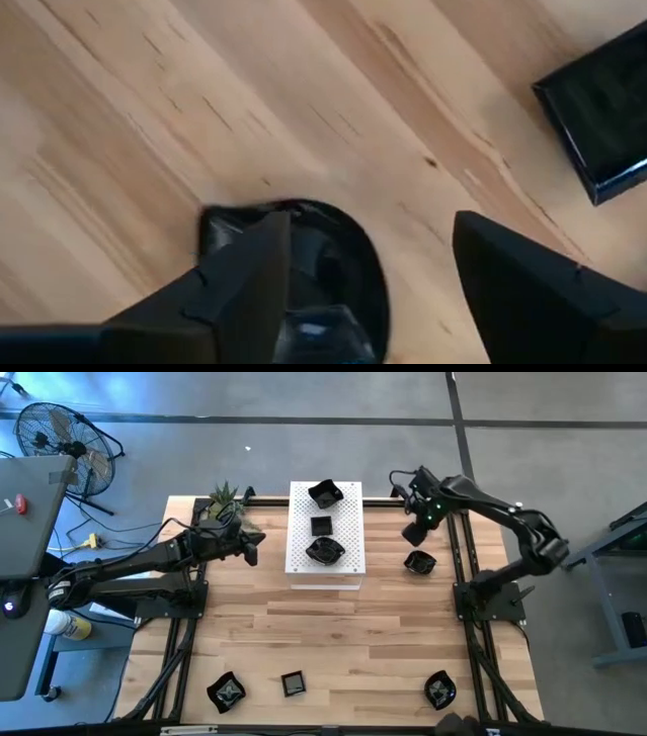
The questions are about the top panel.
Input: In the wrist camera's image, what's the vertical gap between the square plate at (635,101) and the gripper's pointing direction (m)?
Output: According to the wrist camera, the square plate at (635,101) sits relative to the claw's center line at 0.011m up.
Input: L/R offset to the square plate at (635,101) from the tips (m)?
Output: The left-right offset of the square plate at (635,101) with respect to the end effector is 0.117m right.
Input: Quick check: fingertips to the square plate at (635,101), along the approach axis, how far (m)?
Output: Depth-wise, along the approach, the square plate at (635,101) lies in front of the fingers by 0.085m.
